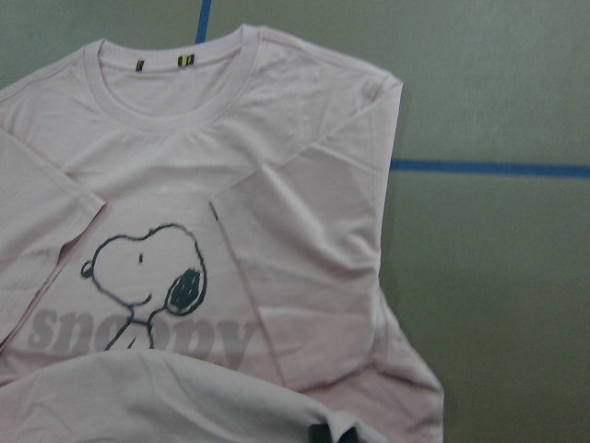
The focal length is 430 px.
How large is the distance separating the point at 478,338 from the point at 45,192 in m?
0.412

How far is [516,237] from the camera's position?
324mm

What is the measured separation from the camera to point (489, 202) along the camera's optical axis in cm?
33.5

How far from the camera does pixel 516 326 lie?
1.016 feet

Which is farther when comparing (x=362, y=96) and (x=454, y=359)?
(x=362, y=96)

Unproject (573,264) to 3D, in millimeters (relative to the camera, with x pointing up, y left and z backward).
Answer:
(-33, -204, -312)

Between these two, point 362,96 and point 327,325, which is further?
point 362,96

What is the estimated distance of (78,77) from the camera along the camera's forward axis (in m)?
0.449

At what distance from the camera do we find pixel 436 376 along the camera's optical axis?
313 millimetres

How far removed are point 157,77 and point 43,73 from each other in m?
0.138

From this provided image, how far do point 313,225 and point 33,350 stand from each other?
0.276m

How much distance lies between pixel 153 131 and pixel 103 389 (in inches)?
9.17

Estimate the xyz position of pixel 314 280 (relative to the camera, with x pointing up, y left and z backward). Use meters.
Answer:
(-0.049, -0.015, -0.348)

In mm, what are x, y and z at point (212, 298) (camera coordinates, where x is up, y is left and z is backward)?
(-66, 71, -360)

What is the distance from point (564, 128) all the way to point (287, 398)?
29.4 cm

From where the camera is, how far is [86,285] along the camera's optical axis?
15.23 inches

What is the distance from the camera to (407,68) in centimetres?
37.6

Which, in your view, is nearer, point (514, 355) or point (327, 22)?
point (514, 355)

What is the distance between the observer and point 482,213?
334 millimetres

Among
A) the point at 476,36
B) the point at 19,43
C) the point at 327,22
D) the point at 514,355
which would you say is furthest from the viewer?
the point at 19,43

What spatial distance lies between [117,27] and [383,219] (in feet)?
1.152

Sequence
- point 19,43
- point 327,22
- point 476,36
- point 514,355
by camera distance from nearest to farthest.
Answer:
1. point 514,355
2. point 476,36
3. point 327,22
4. point 19,43

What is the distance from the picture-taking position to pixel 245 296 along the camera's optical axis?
0.355 metres
